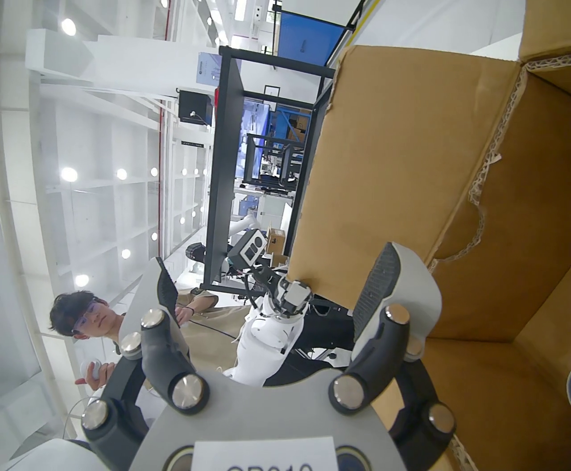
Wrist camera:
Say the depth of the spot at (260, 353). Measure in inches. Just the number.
17.2

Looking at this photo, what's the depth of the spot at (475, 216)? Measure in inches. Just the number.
6.2

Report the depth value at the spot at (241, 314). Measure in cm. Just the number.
93.8

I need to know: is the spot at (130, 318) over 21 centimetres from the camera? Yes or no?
No.

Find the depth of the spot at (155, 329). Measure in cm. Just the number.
7.3

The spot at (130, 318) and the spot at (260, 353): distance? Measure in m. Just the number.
0.408

